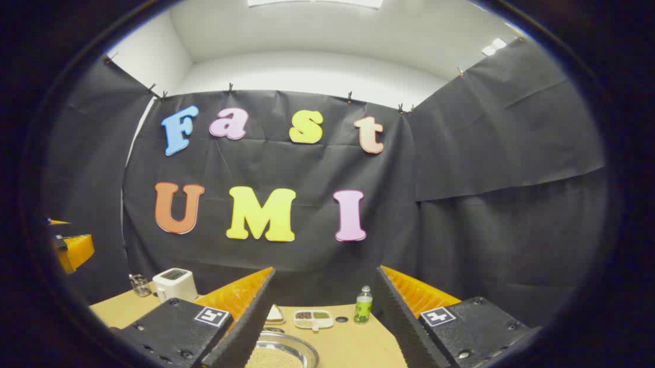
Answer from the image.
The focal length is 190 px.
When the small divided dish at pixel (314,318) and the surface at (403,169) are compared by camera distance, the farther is the surface at (403,169).
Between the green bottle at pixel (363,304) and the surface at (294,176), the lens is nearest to the green bottle at pixel (363,304).
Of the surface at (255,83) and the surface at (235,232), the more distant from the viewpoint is the surface at (255,83).
